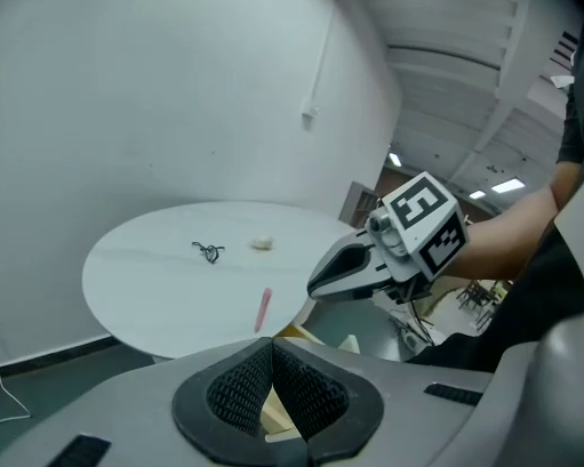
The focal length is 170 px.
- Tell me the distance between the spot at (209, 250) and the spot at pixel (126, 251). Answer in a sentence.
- In the real scene, the spot at (209, 250) and the spot at pixel (126, 251) are separated by 19.8 cm, point to point.
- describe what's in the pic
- A gripper camera view of a round white table by a plain wall with a few small items on it, and a person's arm next to a second gripper with black and white markers on the right.
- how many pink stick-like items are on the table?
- just one
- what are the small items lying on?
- a round white table
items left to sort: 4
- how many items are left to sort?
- 4 items
